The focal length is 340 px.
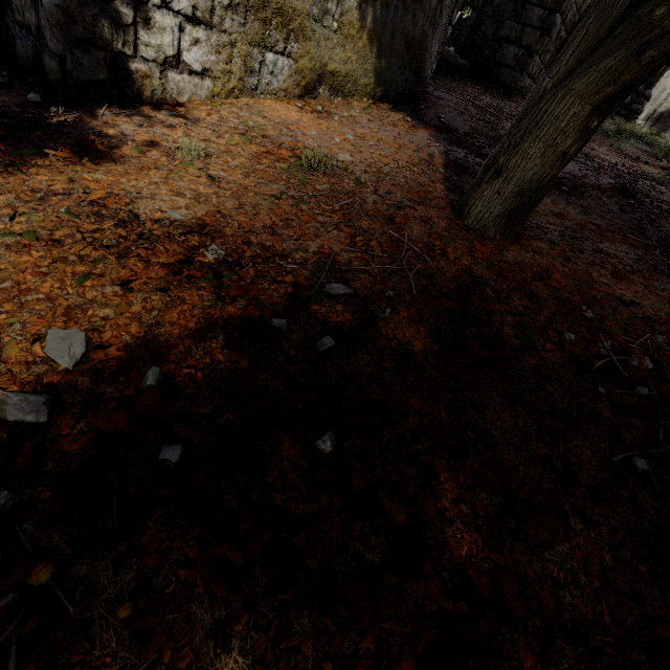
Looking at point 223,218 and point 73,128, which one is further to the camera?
point 73,128

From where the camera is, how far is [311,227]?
207 cm

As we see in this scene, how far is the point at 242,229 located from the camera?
1.88 metres

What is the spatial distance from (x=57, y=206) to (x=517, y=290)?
103 inches

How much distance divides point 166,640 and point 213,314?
1.05m

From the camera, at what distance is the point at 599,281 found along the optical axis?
248 centimetres

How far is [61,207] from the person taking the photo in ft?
5.51

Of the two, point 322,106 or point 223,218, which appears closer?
point 223,218

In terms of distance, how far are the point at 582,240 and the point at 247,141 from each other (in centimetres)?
308

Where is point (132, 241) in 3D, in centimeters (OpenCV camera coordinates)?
(-100, -46, 165)

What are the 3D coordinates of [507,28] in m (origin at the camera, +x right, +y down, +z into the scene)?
(4.62, -8.22, 8.99)

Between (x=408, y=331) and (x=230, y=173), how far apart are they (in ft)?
5.93

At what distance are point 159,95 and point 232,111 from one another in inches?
27.5

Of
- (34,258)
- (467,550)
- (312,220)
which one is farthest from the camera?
(312,220)

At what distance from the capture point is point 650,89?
10695 mm

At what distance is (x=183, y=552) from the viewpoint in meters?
0.90

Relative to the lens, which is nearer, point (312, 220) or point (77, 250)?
point (77, 250)

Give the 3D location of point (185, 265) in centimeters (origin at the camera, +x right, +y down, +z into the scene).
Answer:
(-72, -33, 161)

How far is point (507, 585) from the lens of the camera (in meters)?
1.00

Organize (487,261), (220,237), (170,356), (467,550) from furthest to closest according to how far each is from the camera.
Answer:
(487,261) > (220,237) > (170,356) > (467,550)

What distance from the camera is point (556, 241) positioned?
115 inches

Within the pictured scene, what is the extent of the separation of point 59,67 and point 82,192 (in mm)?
1905

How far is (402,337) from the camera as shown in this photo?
5.17 feet
